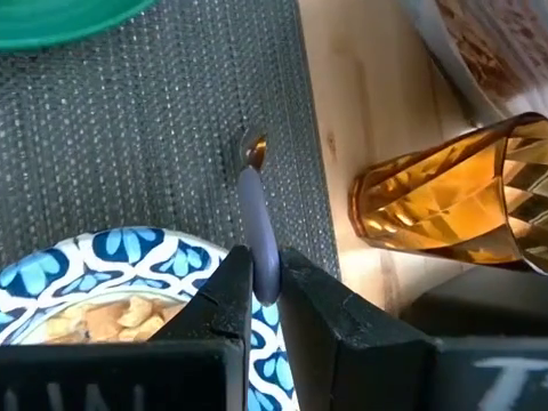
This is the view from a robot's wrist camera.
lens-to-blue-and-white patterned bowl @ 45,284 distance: 13.7 centimetres
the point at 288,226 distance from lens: 24.9 centimetres
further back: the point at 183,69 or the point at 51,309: the point at 183,69
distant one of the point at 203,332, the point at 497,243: the point at 497,243
